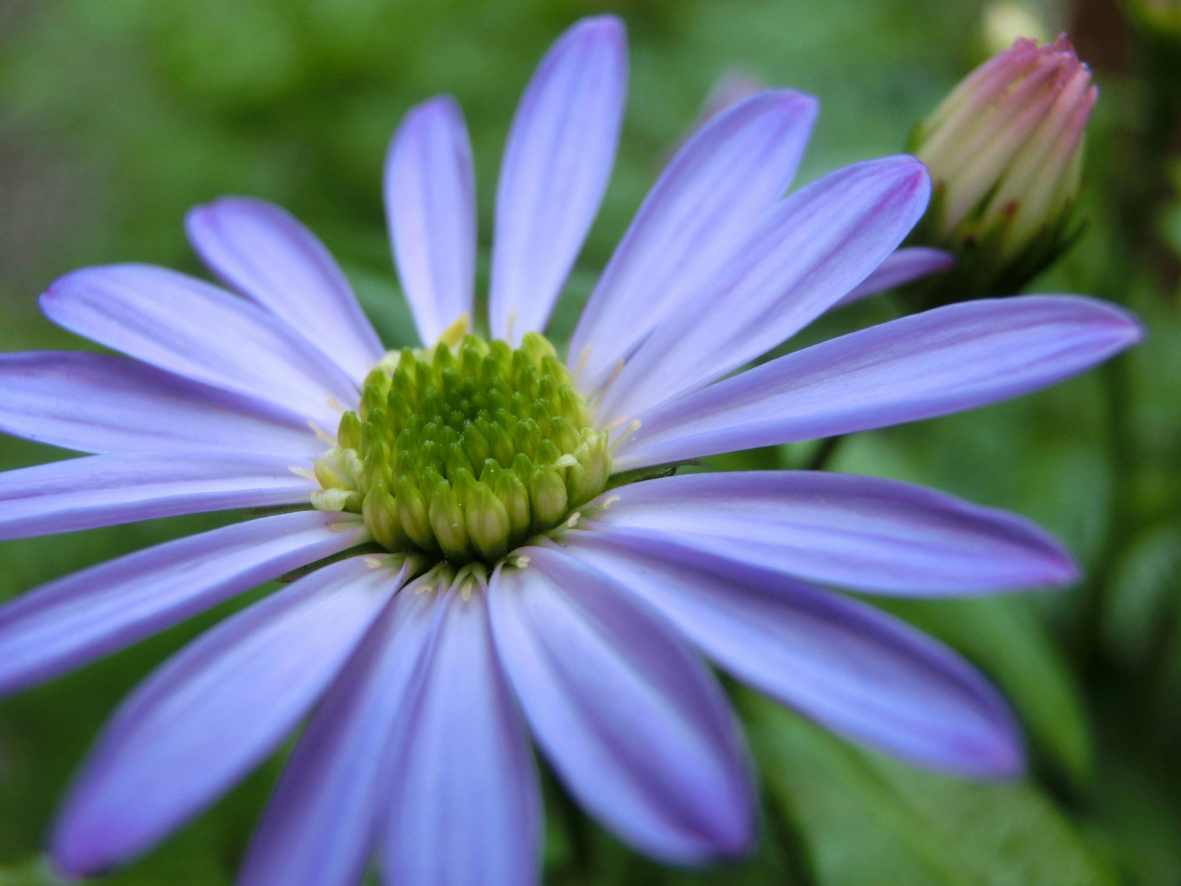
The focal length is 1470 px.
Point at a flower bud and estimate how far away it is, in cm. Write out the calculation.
Location: (1005, 168)
Edges: (970, 295), (1040, 45)
Apparent size = √((1040 − 970)² + (295 − 45)²) = 260 px
Physical size ≈ 1.1 cm
Distance from the camera = focal length × physical size ÷ apparent size = 1470 × 1.1 ÷ 260 = 6.2 cm
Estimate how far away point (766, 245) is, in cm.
5.9
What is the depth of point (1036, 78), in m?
0.06
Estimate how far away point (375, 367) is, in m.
0.07
